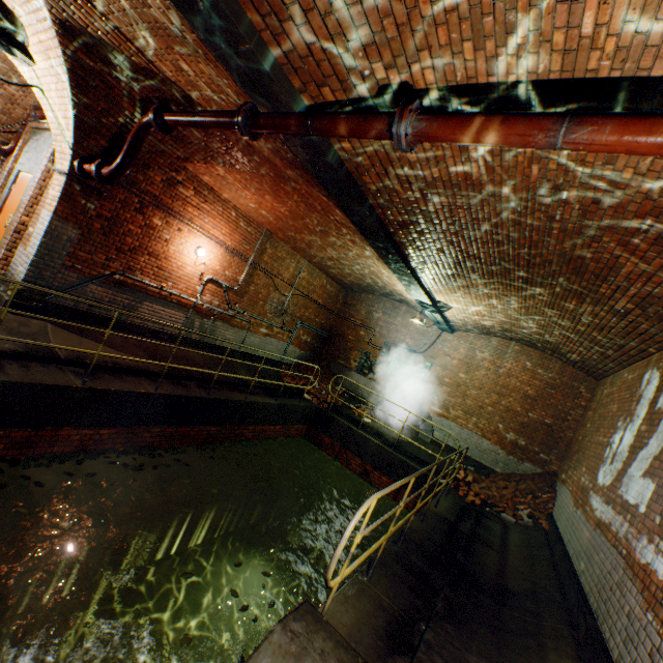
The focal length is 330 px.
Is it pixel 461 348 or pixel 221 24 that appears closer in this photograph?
pixel 221 24

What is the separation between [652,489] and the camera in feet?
12.5

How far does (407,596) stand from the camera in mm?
3818

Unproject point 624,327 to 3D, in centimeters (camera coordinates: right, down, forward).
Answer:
(502, -6, 569)

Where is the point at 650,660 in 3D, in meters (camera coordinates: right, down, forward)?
(2.53, 2.61, 2.63)

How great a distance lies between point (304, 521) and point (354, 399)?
4.61 metres

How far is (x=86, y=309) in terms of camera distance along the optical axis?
22.7ft

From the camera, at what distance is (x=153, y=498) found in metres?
7.22

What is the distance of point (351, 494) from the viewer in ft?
33.5

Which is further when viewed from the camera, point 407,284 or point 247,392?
point 247,392

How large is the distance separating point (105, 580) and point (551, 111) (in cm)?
1045

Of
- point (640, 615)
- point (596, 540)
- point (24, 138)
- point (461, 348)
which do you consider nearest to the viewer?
point (640, 615)

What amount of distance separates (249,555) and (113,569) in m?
4.07

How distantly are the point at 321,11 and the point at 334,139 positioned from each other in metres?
1.34

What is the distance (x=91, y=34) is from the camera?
4.36 meters

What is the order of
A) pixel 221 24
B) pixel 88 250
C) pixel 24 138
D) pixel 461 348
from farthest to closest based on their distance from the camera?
pixel 461 348, pixel 24 138, pixel 88 250, pixel 221 24

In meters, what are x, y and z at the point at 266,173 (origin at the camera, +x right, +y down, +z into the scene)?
(-1.30, -3.16, 6.63)

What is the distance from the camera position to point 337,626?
2.98 m

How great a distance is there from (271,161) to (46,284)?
4.72 metres

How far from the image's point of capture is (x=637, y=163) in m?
2.79

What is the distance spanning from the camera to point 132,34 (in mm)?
4223

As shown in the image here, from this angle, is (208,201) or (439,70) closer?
(439,70)

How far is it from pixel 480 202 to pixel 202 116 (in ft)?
12.3
